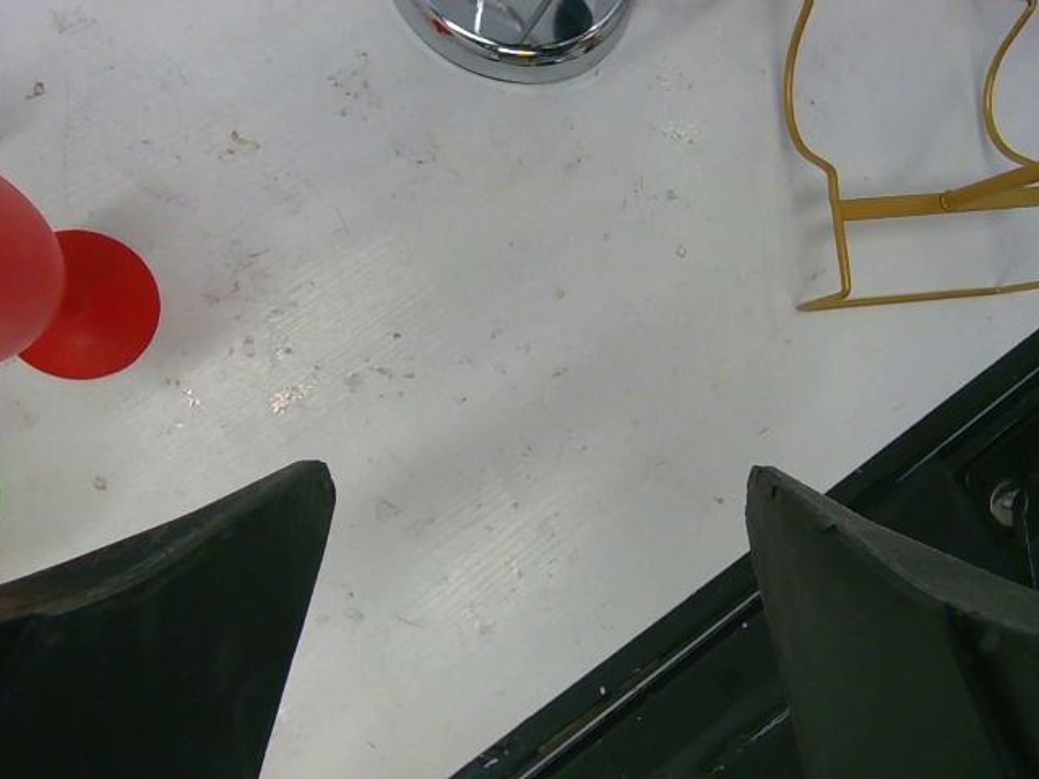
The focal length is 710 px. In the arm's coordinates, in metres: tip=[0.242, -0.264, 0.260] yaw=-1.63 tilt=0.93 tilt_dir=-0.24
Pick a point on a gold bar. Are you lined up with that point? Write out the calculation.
Gold bar: pixel (892, 206)
Spot straight below the gripper: (451, 438)
Error right in the picture ≈ 0.240 m
Error up in the picture ≈ 0.133 m
Picture right, in the arm's axes = (cos(yaw), sin(yaw)) = (cos(-1.63), sin(-1.63)) = (-0.059, -0.998)
Picture up, in the arm's axes = (-sin(yaw), cos(yaw)) = (0.998, -0.059)
Move = error right × picture right + error up × picture up = 0.240 × (-0.059, -0.998) + 0.133 × (0.998, -0.059) = (0.119, -0.247) m
New position = tip + move = (0.242, -0.264) + (0.119, -0.247) = (0.361, -0.511) m
Length of the move = √(0.119² + (-0.247)²) = 0.274 m
Lined up (within 0.02 m)? 0.274 ≥ 0.02, so no
